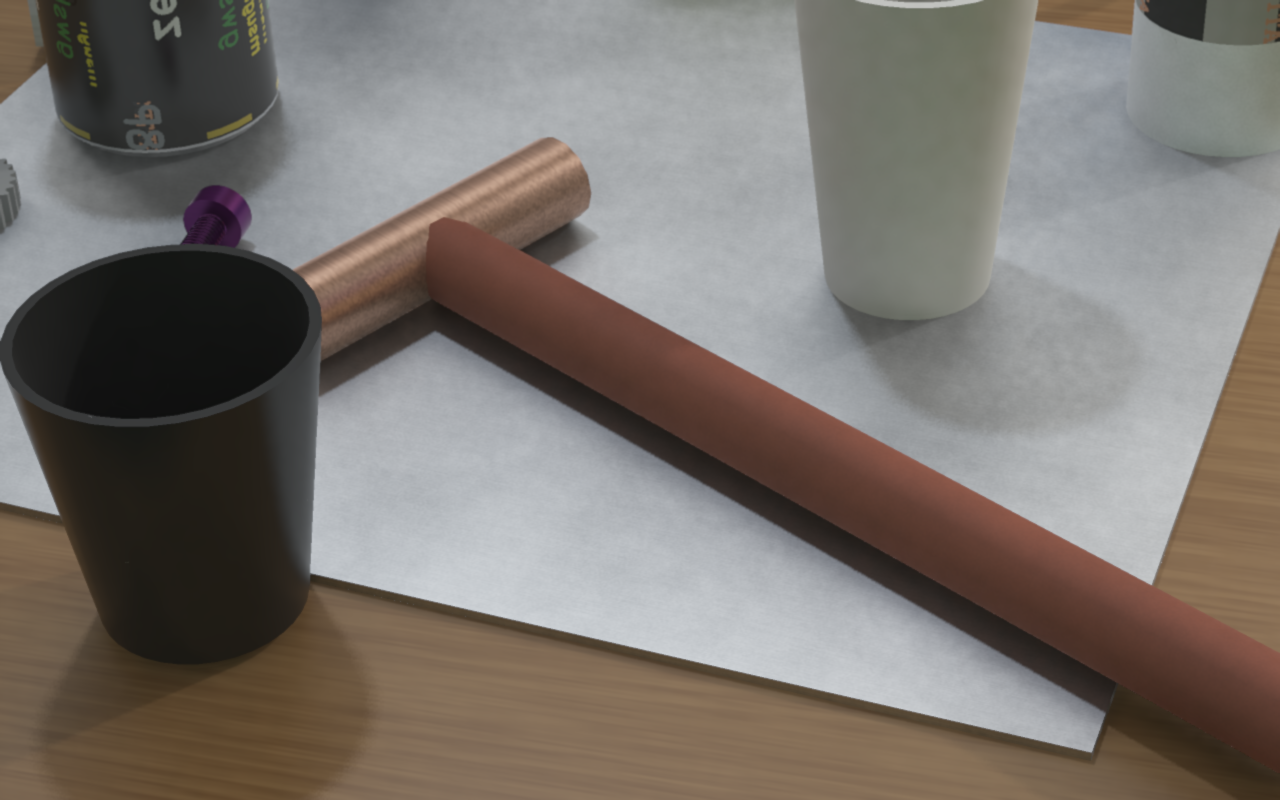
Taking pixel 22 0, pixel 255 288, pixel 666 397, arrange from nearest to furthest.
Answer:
pixel 255 288 → pixel 666 397 → pixel 22 0

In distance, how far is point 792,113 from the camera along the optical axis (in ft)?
2.942

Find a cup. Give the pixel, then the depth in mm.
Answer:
(188,486), 642 mm

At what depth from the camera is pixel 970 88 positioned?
746mm

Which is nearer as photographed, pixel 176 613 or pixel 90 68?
pixel 176 613

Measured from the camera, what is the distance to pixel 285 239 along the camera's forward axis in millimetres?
844

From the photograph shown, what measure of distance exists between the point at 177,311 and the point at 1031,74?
34.1 centimetres

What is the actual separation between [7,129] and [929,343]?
32.4 cm

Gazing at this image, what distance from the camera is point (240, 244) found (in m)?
0.843

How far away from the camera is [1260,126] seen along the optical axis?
0.860m

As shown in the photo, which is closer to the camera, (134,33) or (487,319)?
(487,319)

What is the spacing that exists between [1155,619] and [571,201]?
257 mm

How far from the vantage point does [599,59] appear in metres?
0.930

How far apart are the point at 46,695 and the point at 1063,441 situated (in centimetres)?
27.9

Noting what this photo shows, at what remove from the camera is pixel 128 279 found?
68.8 cm

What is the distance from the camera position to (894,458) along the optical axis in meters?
0.703

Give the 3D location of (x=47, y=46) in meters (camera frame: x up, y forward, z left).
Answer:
(0.114, 0.880, 0.191)

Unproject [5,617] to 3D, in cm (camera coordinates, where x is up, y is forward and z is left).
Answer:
(-5.6, 70.7, 16.4)
